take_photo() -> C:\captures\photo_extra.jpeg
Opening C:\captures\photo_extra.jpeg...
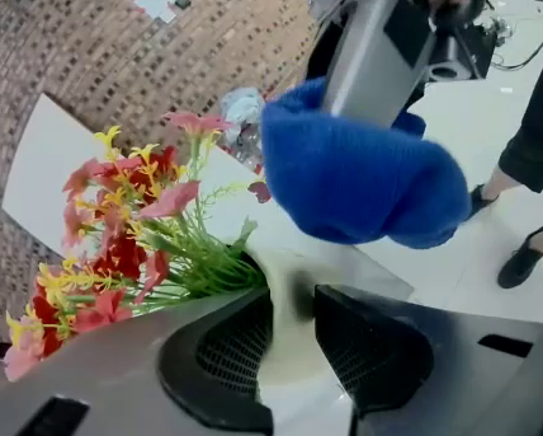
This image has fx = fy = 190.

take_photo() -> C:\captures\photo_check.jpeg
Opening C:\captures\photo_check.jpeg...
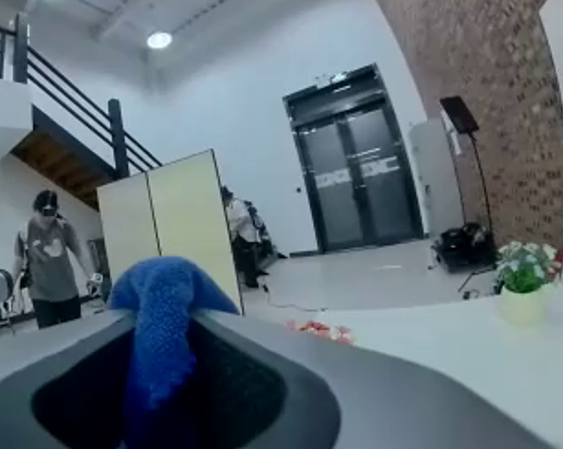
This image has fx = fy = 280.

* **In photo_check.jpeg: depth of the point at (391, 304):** 2.97m
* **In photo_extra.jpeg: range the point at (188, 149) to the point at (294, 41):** 1.34m
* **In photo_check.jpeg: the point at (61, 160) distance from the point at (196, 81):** 3.76m
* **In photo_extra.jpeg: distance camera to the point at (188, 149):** 1.34m
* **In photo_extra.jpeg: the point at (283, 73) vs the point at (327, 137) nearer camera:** The point at (327, 137)
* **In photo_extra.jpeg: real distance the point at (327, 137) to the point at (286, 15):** 2.02m
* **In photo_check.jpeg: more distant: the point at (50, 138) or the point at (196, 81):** The point at (196, 81)
